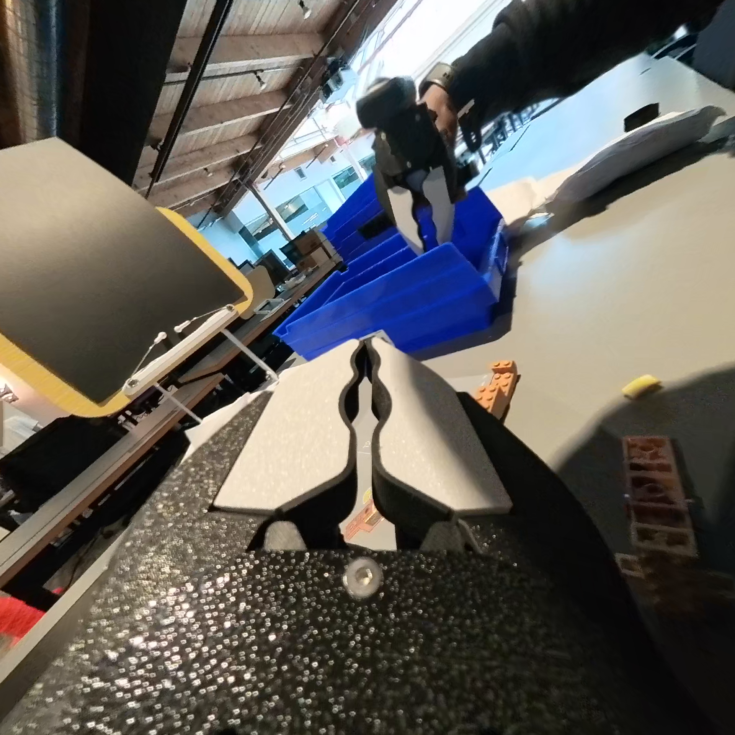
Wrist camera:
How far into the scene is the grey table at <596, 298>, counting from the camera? 26.5 centimeters.
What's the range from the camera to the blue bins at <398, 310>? 34.4 centimeters.
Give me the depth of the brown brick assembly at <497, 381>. 24.4 centimeters.
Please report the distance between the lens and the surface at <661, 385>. 17.6 centimeters.
